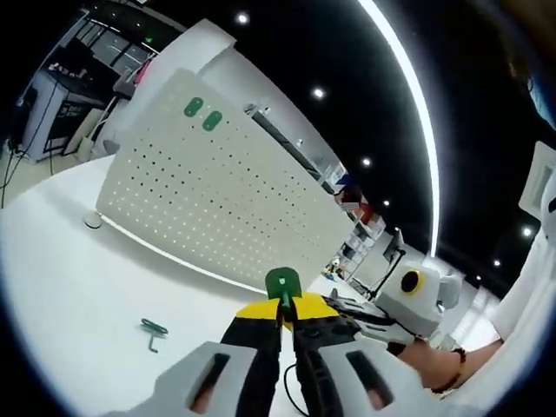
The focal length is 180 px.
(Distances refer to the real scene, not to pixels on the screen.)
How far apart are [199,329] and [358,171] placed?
4.308 meters

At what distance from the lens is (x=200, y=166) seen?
342 millimetres

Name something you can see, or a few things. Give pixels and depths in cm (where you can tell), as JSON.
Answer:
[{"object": "white pegboard panel", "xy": [208, 200], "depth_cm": 37.6}, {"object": "white table", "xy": [61, 287]}]

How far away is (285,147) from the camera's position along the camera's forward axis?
278.2 centimetres

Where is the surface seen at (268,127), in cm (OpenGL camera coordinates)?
(-21.0, 120.6, -238.7)

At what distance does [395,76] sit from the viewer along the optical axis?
140.5 cm

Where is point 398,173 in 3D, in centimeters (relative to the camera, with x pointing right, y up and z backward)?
(227.9, 78.1, -305.2)

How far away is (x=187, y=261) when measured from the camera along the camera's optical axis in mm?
402

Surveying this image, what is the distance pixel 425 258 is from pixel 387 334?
635.0 cm

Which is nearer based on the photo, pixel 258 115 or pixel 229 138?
pixel 229 138

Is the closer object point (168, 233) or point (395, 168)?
point (168, 233)

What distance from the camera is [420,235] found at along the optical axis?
4392mm

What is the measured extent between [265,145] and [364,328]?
0.381 metres

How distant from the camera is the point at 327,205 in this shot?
0.540 meters

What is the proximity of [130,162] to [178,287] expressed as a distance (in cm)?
27.6

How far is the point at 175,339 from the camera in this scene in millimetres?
197

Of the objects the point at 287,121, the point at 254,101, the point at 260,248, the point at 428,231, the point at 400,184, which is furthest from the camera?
the point at 428,231

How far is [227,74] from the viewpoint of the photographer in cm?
211.6
